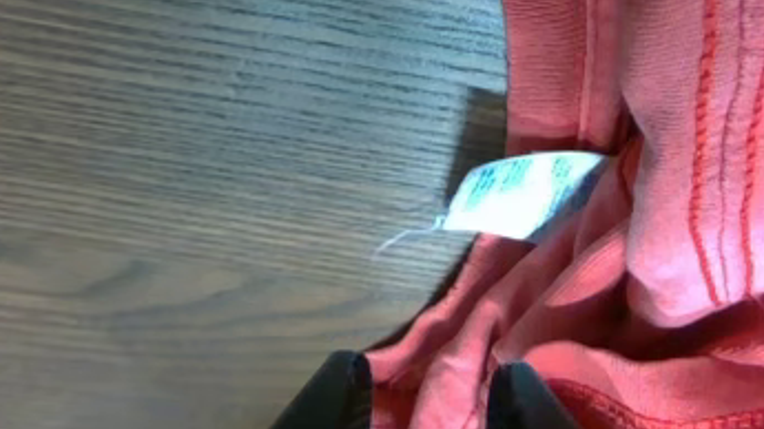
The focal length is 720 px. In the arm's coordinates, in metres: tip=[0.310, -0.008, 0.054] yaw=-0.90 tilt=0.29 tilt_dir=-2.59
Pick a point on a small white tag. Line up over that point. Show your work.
Small white tag: at (517, 191)
Going straight down, the gripper lands at: (442, 89)
Offset right in the picture: about 0.017 m
Offset up in the picture: about -0.022 m
Picture right, in the arm's axes = (cos(yaw), sin(yaw)) = (cos(-0.90), sin(-0.90)) = (0.622, -0.783)
Picture up, in the arm's axes = (-sin(yaw), cos(yaw)) = (0.783, 0.622)
Move = offset right * picture right + offset up * picture up = 0.017 * (0.622, -0.783) + (-0.022) * (0.783, 0.622) = (-0.007, -0.027) m
Target = tip + move = (0.310, -0.008) + (-0.007, -0.027) = (0.303, -0.035) m
Distance to move = sqrt((-0.007)^2 + (-0.027)^2) = 0.028 m
Lined up before moving (within 0.02 m)? 0.028 >= 0.02, so no
